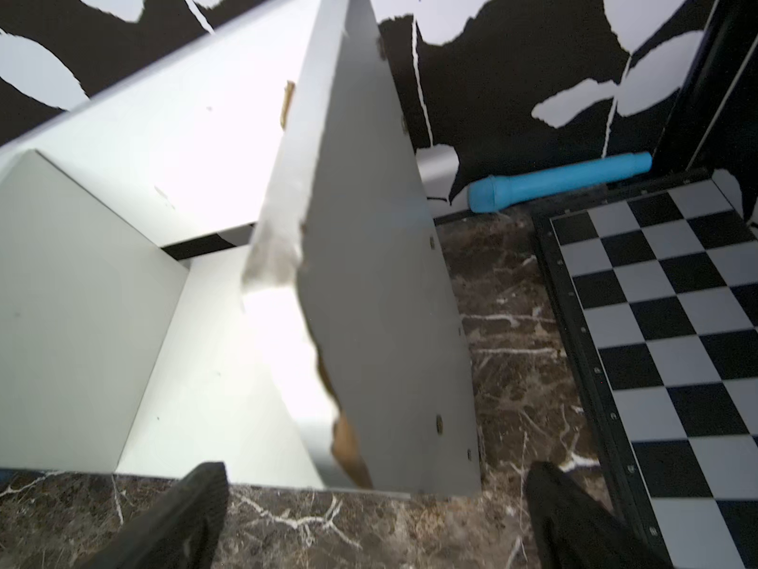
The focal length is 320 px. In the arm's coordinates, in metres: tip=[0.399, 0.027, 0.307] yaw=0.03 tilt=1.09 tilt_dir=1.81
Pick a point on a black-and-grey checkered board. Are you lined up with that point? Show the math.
Black-and-grey checkered board: pixel (712, 344)
Spot straight below the gripper: (388, 477)
Error right in the image ≈ 0.215 m
Error up in the image ≈ 0.113 m
Image right, in the arm's axes = (cos(yaw), sin(yaw)) = (cos(0.03), sin(0.03)) = (1.000, 0.030)
Image up, in the arm's axes = (-sin(yaw), cos(yaw)) = (-0.030, 1.000)
Move = error right × image right + error up × image up = 0.215 × (1.000, 0.030) + 0.113 × (-0.030, 1.000) = (0.212, 0.119) m
Target = tip + move = (0.399, 0.027) + (0.212, 0.119) = (0.611, 0.146) m
Distance to move = √(0.212² + 0.119²) = 0.243 m
Lined up (within 0.02 m)? 0.243 ≥ 0.02, so no
